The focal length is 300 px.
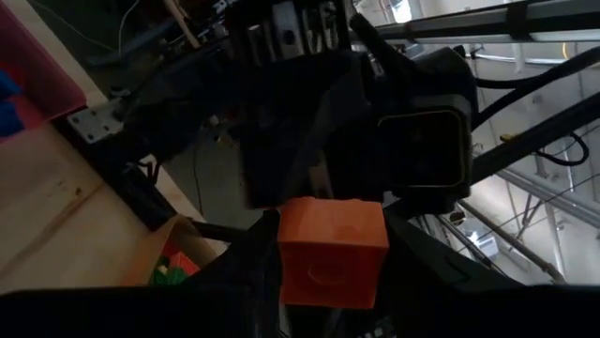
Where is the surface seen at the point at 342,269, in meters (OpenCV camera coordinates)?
(0.012, 0.029, 0.091)

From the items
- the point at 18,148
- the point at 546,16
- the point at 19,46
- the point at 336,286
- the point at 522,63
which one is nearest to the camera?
the point at 336,286

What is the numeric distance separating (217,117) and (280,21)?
380mm

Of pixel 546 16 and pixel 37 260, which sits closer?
pixel 37 260

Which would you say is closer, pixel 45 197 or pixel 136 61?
pixel 45 197

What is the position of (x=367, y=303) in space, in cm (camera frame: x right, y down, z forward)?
(2.1, 4.2, 9.7)

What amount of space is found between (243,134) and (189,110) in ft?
1.298

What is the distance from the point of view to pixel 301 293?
97 mm

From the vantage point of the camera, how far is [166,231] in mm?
482

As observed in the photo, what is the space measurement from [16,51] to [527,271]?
483.0cm

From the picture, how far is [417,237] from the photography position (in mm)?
82

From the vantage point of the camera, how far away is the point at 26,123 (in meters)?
0.389

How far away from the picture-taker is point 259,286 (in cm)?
6.4

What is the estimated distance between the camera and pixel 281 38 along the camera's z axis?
0.145 meters

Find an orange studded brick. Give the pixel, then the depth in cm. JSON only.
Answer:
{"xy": [333, 253], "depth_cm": 8.8}

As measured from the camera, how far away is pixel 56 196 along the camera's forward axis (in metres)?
0.389

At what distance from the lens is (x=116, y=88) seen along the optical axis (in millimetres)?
2377

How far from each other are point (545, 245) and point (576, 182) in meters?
0.871
